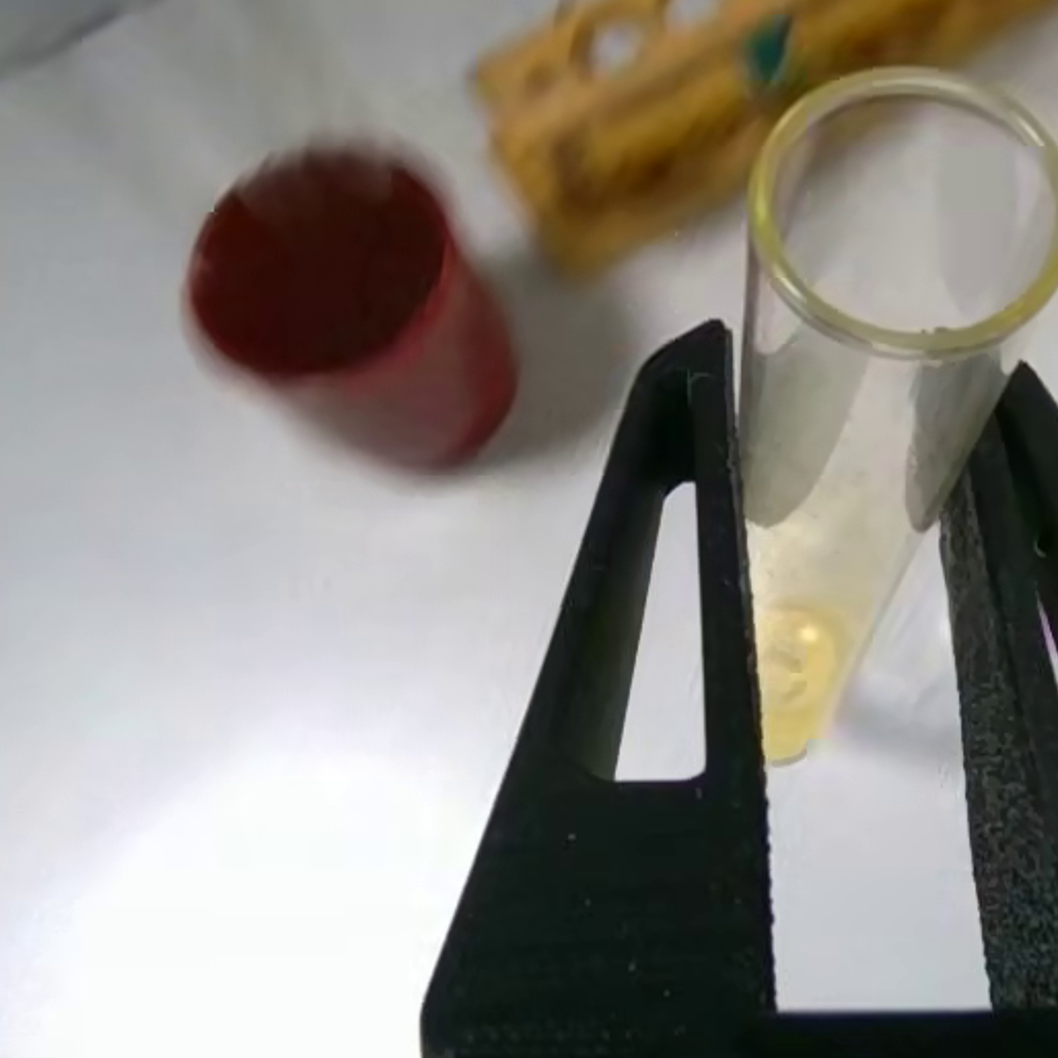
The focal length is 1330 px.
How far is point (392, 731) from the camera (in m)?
0.419
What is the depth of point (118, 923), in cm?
41.0
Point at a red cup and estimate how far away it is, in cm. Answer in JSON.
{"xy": [342, 305], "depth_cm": 42.4}
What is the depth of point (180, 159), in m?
0.514
